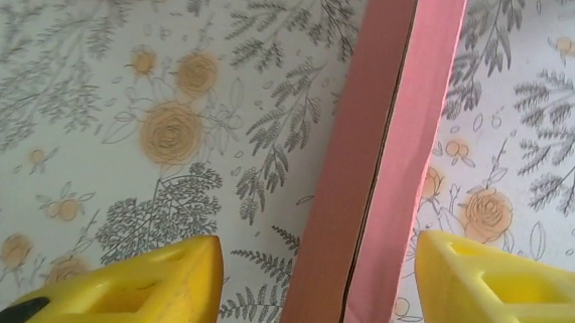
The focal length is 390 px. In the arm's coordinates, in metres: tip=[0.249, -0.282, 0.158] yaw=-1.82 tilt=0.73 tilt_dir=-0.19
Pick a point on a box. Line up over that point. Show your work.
Box: pixel (396, 47)
Where the gripper would land: (332, 232)
Error right in the image ≈ 0.023 m
Error up in the image ≈ 0.059 m
Image right, in the arm's axes = (cos(yaw), sin(yaw)) = (cos(-1.82), sin(-1.82)) = (-0.247, -0.969)
Image up, in the arm's axes = (-sin(yaw), cos(yaw)) = (0.969, -0.247)
Move = error right × image right + error up × image up = 0.023 × (-0.247, -0.969) + 0.059 × (0.969, -0.247) = (0.051, -0.037) m
Target = tip + move = (0.249, -0.282) + (0.051, -0.037) = (0.300, -0.319) m
Length of the move = √(0.051² + (-0.037)²) = 0.063 m
Lined up already (within 0.02 m)? 0.063 ≥ 0.02, so no
